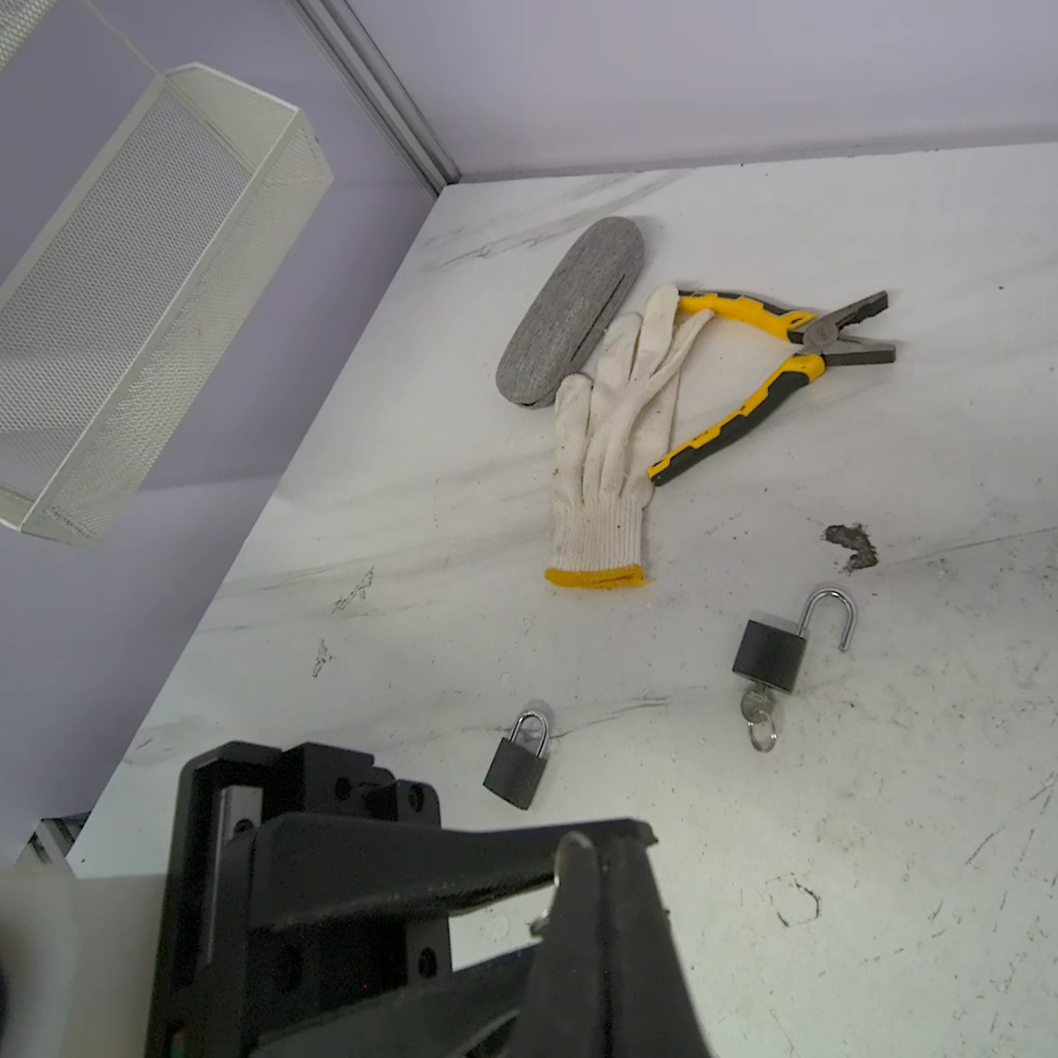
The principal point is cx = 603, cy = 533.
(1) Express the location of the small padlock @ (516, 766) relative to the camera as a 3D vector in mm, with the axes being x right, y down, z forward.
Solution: (-49, 132, 362)
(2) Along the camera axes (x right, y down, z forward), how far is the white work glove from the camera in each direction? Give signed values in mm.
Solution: (9, -72, 416)
